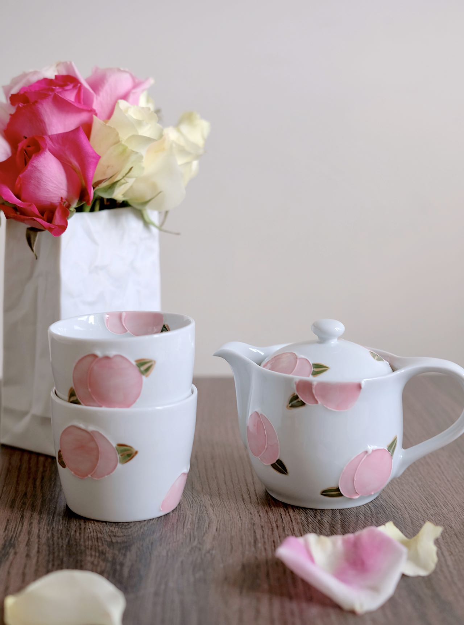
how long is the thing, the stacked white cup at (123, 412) 11.6cm
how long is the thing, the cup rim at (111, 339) 8.1cm
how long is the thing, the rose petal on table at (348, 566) 6.3cm
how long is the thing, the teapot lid 6.9cm
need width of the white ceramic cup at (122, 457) 7.4cm
